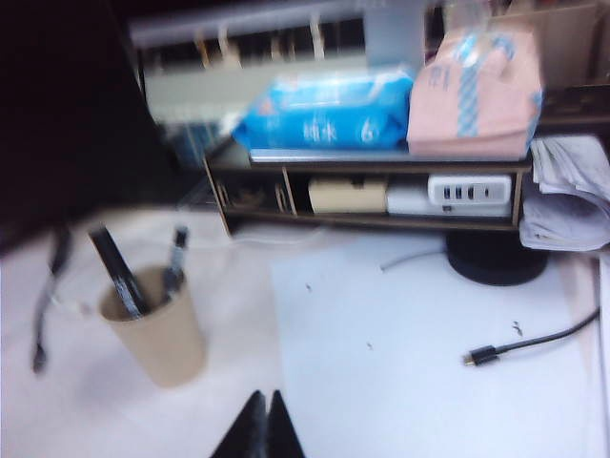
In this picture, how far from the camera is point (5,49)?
513 millimetres.

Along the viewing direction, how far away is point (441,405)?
337 millimetres.

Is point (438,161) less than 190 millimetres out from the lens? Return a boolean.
False

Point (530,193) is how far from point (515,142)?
64 millimetres.

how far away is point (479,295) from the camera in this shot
427 millimetres.

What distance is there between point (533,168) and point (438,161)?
87 millimetres.

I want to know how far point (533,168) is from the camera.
416 millimetres.

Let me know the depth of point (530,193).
425 millimetres.

